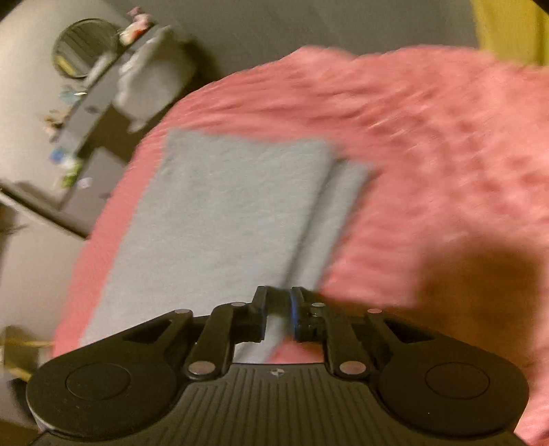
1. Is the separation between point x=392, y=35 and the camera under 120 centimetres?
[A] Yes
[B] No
[A] Yes
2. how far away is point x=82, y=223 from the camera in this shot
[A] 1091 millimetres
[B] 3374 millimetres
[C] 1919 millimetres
[A] 1091 millimetres
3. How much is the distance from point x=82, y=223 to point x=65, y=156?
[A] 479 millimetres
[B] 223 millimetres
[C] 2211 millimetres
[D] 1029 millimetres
[A] 479 millimetres
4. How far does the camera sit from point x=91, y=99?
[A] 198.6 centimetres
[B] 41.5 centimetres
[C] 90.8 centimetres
[C] 90.8 centimetres
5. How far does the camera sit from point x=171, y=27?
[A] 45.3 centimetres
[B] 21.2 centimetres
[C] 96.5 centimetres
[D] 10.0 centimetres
[C] 96.5 centimetres
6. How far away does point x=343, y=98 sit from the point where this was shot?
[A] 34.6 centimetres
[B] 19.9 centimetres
[B] 19.9 centimetres
